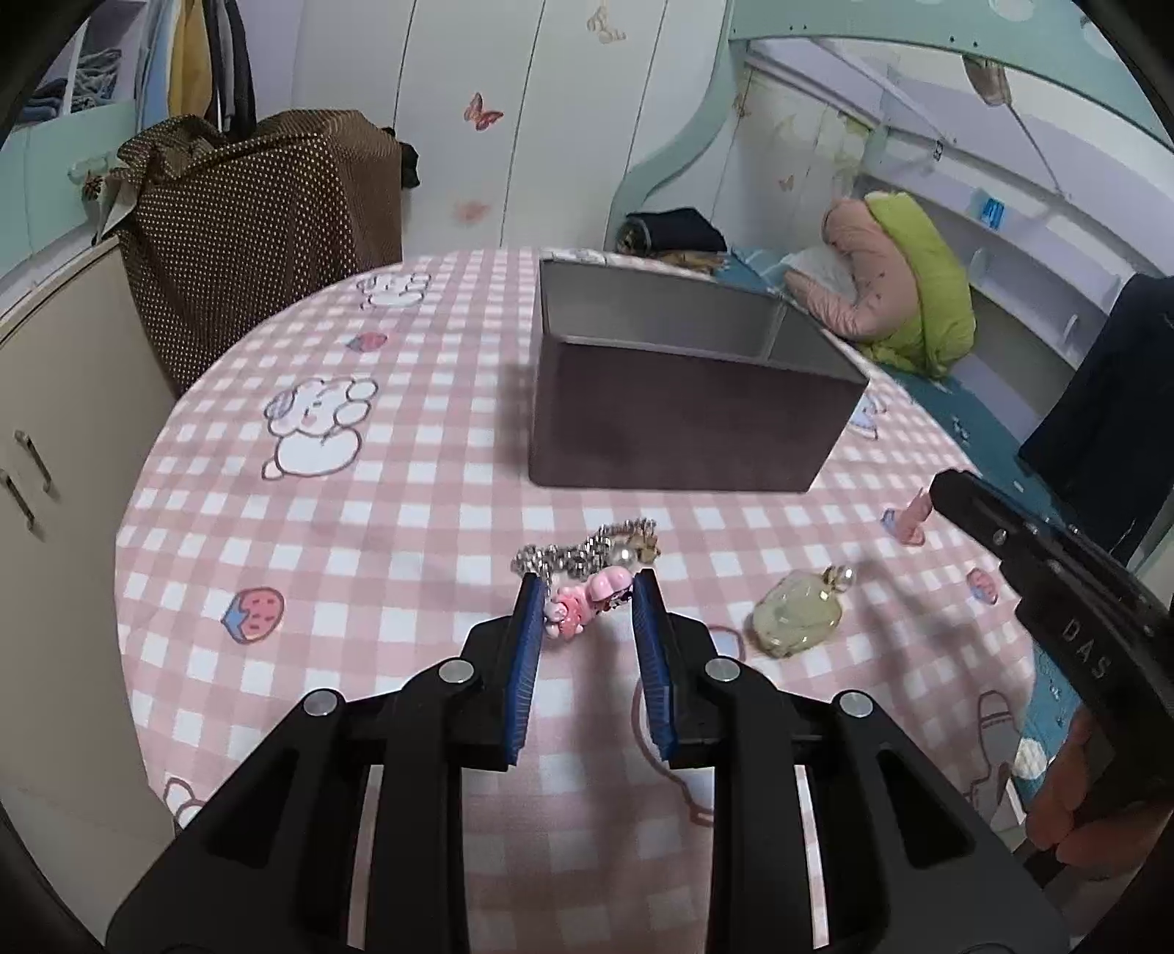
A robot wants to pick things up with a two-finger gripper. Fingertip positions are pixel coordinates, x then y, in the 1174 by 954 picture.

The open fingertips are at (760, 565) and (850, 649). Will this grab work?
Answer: Yes

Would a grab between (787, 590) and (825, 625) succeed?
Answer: No

